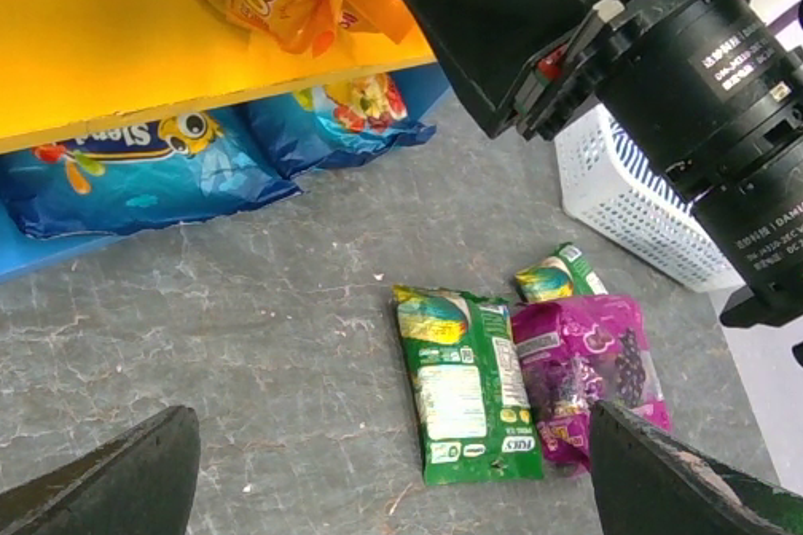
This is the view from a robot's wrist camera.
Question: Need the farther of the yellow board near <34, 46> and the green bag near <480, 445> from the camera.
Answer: green bag

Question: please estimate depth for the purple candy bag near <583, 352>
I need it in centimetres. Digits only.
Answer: 59.0

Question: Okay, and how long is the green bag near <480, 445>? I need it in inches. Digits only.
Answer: 6.2

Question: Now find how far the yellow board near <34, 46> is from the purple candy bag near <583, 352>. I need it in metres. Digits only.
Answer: 0.453

